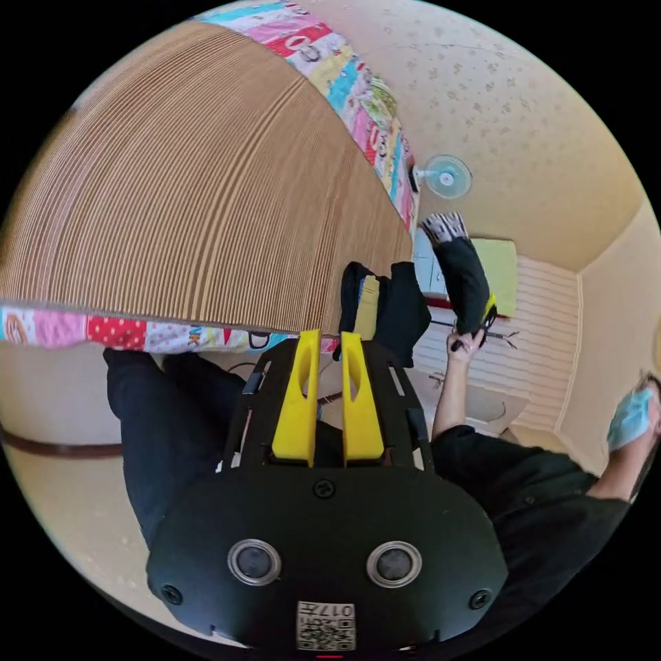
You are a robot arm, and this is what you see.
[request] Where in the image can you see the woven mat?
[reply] (193, 206)
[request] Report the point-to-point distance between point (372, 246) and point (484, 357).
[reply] The distance separating point (372, 246) and point (484, 357) is roughly 2289mm.
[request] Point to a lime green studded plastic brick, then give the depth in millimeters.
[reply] There isn't a lime green studded plastic brick in this view.
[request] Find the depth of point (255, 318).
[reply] The estimated depth of point (255, 318) from the camera is 402mm.
